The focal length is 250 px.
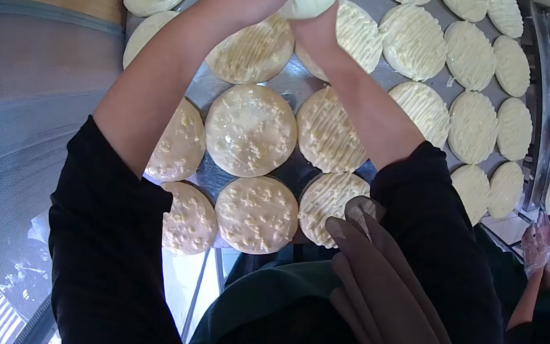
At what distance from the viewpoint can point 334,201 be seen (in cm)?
41.4

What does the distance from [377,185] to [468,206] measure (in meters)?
0.295

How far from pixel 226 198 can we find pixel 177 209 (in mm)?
94

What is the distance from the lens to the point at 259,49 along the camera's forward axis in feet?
1.144

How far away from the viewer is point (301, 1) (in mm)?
188

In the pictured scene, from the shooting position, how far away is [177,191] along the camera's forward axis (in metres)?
0.399

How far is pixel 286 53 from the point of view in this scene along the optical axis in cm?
35.6

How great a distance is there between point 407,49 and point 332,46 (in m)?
0.189

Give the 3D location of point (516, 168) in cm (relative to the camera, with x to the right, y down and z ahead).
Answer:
(58.0, -1.5, 37.0)

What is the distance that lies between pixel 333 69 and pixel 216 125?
201 mm

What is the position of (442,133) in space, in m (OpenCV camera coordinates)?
(0.311, -0.075, 0.375)

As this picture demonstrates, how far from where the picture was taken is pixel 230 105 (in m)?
0.366

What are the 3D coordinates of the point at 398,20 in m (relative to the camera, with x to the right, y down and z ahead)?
(0.213, -0.270, 0.330)

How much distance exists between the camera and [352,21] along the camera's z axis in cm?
33.5

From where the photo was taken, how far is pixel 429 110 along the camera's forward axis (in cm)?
36.7

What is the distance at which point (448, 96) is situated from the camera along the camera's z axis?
1.232ft

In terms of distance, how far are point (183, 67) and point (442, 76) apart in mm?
459

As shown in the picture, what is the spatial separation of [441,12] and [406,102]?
0.745 ft
